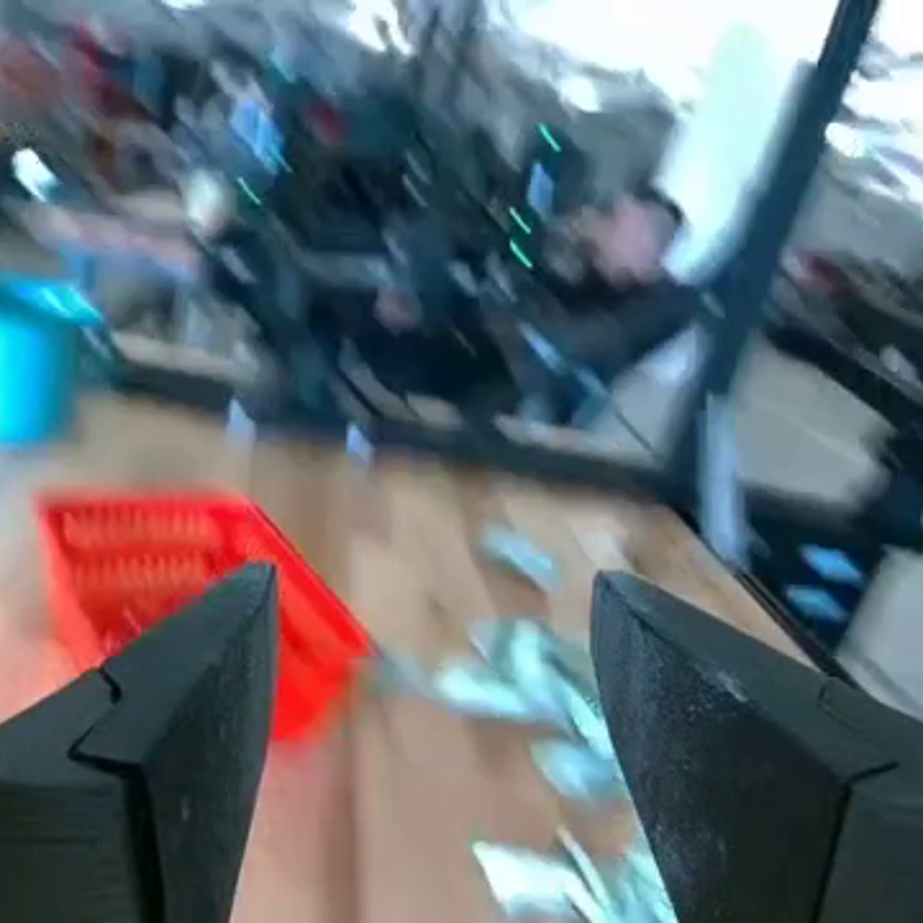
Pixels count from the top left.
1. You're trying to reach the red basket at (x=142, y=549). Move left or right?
Left.
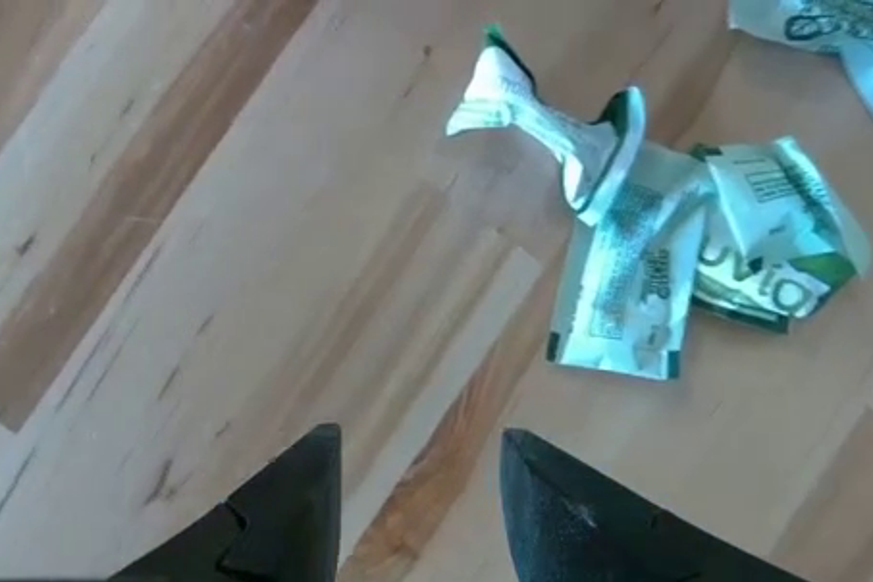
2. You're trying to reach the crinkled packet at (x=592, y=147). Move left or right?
Right.
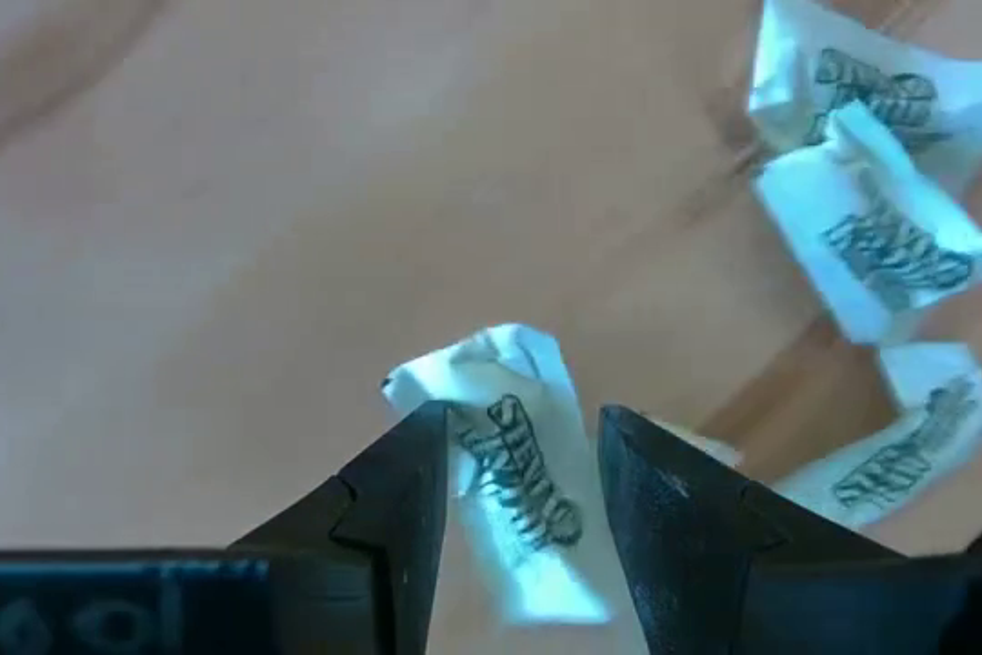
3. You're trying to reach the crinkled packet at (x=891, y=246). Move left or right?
Right.
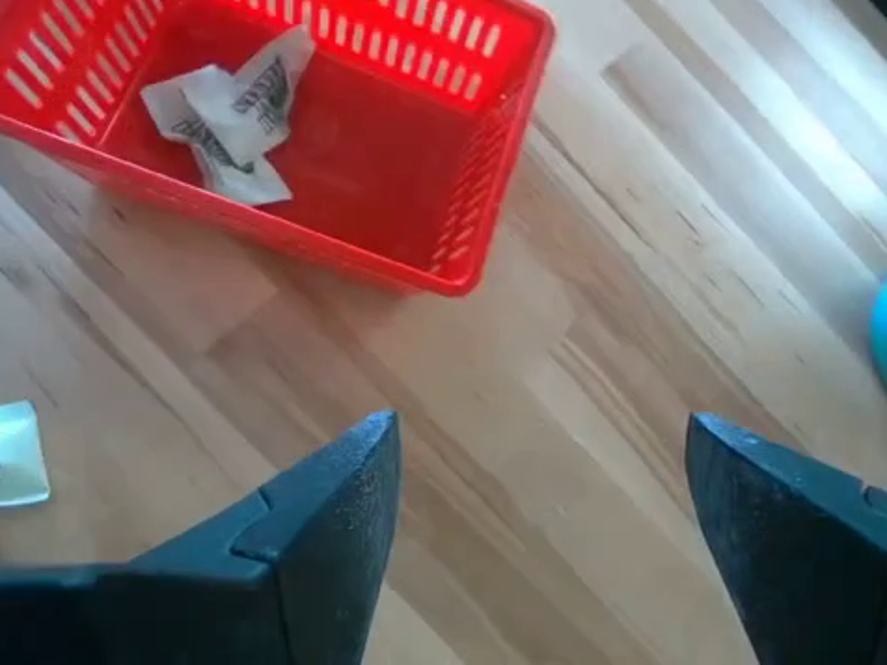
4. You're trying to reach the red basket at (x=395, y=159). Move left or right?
Left.
